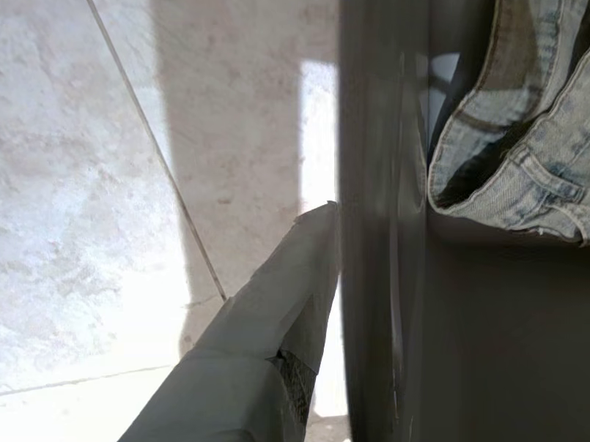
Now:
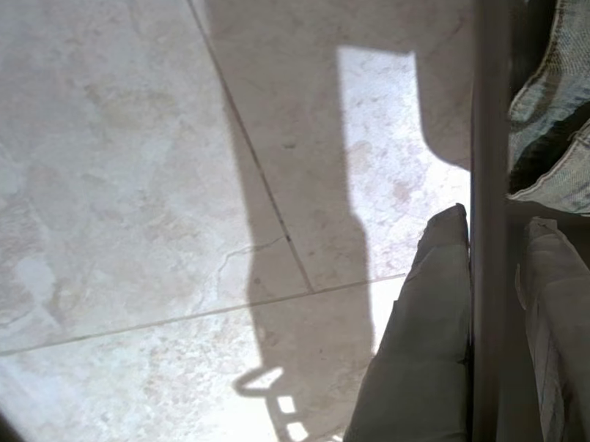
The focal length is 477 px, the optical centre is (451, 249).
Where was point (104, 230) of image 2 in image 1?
[8, 283]
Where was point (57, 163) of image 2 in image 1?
out of view
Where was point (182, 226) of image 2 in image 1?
[101, 280]
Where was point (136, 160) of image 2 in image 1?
[47, 210]
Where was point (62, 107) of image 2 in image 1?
out of view
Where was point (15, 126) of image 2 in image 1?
out of view
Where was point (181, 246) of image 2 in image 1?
[100, 301]
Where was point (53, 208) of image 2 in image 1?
out of view
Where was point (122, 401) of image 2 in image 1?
out of view
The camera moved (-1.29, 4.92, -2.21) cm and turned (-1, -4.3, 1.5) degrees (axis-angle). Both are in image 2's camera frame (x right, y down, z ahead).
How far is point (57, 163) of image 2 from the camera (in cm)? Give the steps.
Match in image 1: out of view, so can't triangulate
Depth by eye ≈ 41.7 cm
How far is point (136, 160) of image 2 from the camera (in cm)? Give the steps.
Match in image 1: (47, 210)
Lens distortion: small
Without the rotation = (47, 210) rotated by (1, 4.3, -1.5) degrees = (104, 214)
Disparity in y = 214 − 160 = 54 px
Pixels from centre = 214 − 249 = -35 px
Depth = (focal length × move down − pixels from centre × move ahead) / disparity = (477 × 4.92 − (-35) × (-2.21)) / 54 = (2346.84 − 77.35) / 54 = 2269.49 / 54 = 42.0 cm
